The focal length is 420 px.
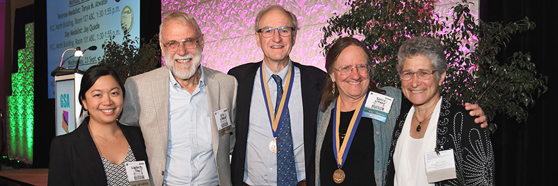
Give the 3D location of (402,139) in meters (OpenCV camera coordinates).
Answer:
(0.60, 0.23, 2.03)

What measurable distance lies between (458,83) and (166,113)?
230 cm

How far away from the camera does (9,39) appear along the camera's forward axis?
37.5 ft

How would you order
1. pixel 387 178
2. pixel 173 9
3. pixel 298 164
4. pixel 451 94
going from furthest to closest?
pixel 173 9 > pixel 451 94 > pixel 298 164 > pixel 387 178

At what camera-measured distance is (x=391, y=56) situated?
3.68 meters

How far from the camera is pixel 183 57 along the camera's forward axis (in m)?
2.50

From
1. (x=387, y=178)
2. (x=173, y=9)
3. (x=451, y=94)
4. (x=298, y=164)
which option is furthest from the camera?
(x=173, y=9)

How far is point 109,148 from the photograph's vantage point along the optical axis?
2223 millimetres

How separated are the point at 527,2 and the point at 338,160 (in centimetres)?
267

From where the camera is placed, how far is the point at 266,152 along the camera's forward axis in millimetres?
2559

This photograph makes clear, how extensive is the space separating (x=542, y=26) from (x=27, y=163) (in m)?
11.2

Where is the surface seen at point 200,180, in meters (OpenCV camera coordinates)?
(-0.46, 0.51, 2.47)

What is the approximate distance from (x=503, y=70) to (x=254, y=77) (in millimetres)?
1891

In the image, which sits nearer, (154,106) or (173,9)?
(154,106)

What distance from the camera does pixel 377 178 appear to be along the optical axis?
217cm

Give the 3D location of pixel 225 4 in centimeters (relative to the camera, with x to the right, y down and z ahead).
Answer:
(-92, -153, 729)

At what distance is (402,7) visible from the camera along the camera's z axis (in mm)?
3639

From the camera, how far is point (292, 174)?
254 cm

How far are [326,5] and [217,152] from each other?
3751mm

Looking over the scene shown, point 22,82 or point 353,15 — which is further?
point 22,82

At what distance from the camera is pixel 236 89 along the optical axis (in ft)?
9.08

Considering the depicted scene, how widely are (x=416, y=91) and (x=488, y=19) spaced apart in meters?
2.56
